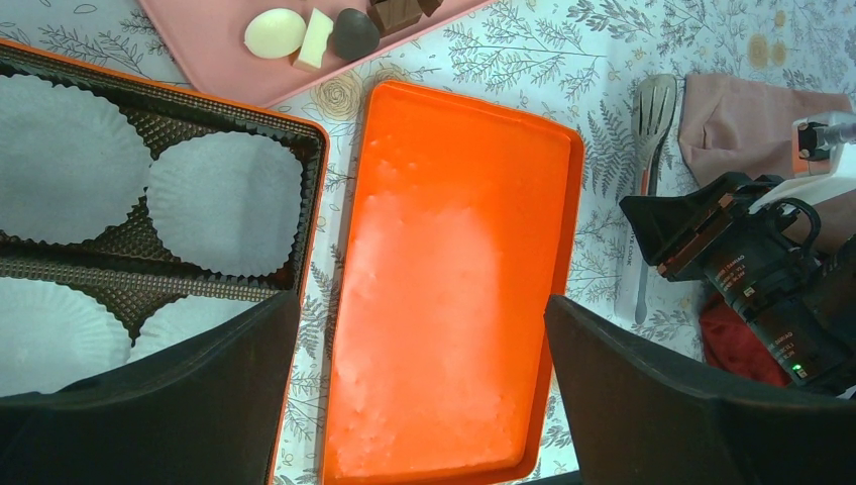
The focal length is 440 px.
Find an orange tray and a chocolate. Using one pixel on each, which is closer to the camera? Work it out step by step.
Orange tray: pixel (467, 201), depth ≈ 36.5 cm
Chocolate: pixel (354, 30), depth ≈ 29.1 cm
Compare the depths: 29.1 < 36.5
Closer: chocolate
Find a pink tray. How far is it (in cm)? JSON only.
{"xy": [200, 25], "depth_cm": 27.1}
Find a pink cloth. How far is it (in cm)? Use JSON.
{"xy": [741, 113], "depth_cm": 48.6}
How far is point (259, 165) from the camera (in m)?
0.283
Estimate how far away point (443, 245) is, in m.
0.359
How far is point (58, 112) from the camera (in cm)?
23.2
